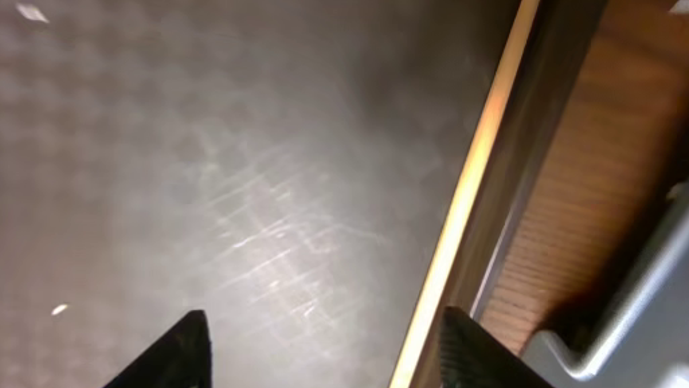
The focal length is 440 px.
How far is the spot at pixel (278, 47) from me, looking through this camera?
Approximately 15.2 centimeters
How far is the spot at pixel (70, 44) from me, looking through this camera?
Approximately 16.0 centimeters
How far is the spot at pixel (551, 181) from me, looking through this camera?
Approximately 15.8 centimeters
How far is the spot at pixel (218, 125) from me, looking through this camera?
Approximately 16.5 centimeters
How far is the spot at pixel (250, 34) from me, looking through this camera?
Approximately 15.2 centimeters
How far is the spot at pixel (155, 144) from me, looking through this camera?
Approximately 17.0 centimeters
